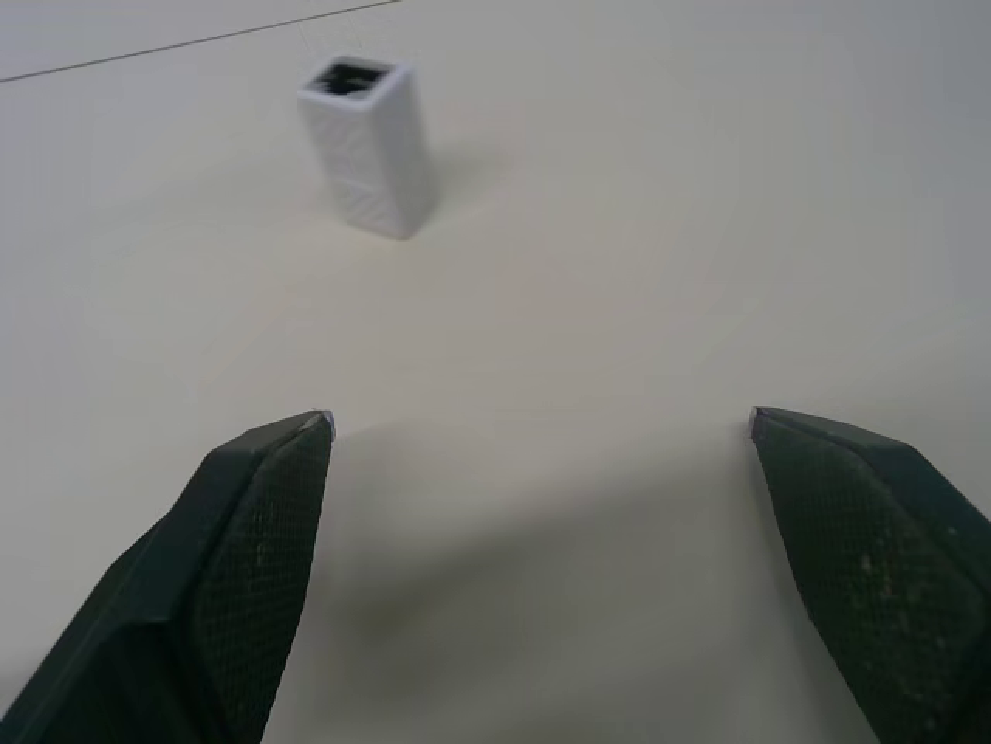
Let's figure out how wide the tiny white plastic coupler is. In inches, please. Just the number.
0.9

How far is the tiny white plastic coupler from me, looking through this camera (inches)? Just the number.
4.5

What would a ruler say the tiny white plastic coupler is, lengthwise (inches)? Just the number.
1.4

